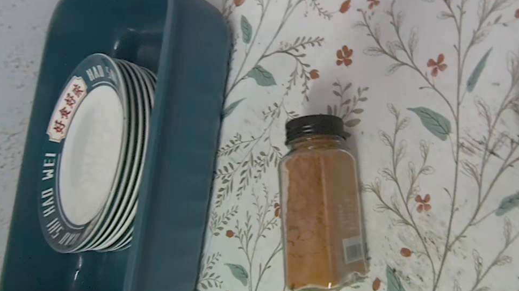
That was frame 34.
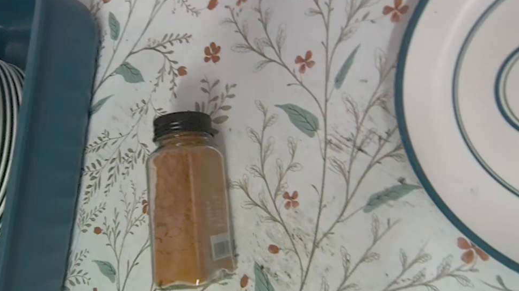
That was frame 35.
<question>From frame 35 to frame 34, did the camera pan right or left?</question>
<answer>Left</answer>
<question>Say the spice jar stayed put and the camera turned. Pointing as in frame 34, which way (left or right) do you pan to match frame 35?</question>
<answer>Right</answer>
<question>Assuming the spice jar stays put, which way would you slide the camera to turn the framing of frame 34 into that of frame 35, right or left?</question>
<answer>Right</answer>
